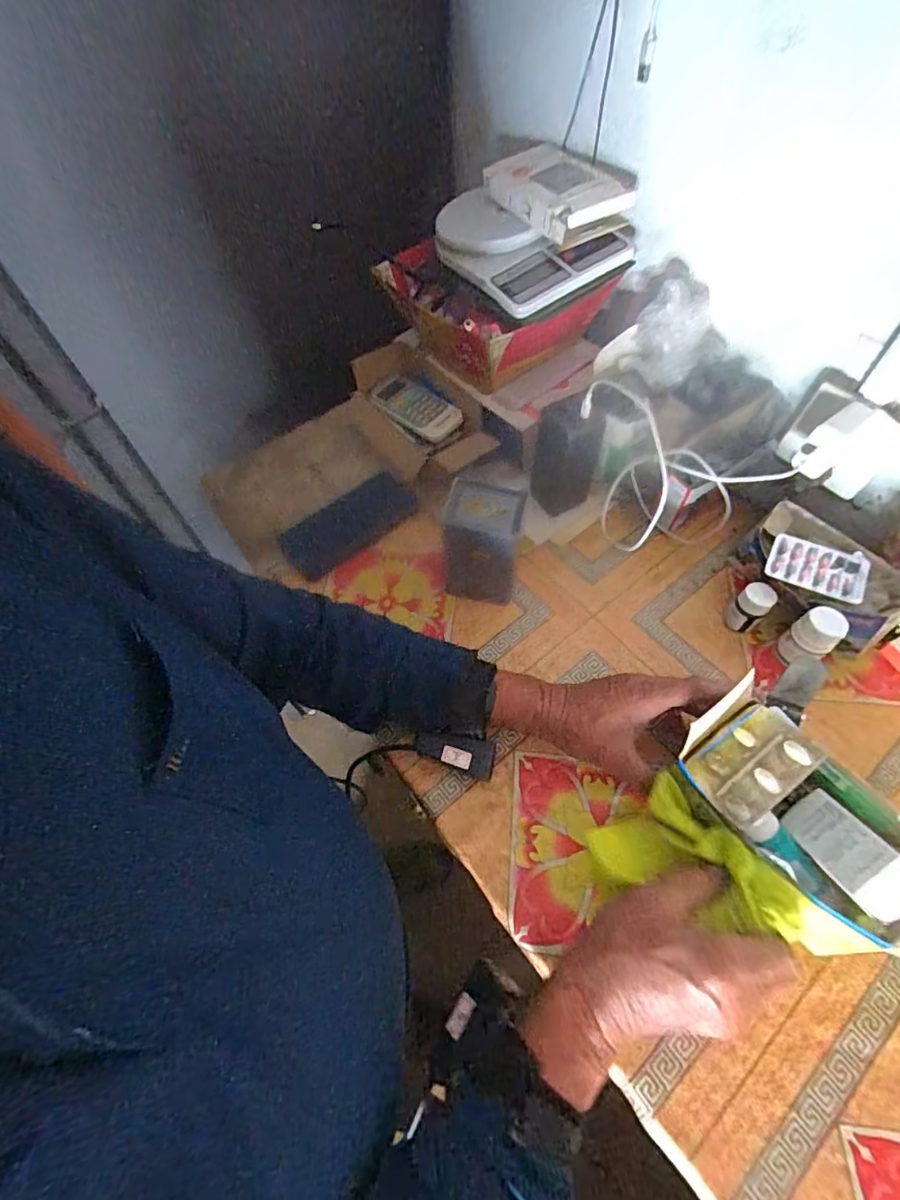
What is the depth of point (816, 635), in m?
0.477
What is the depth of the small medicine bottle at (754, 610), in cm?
52.8
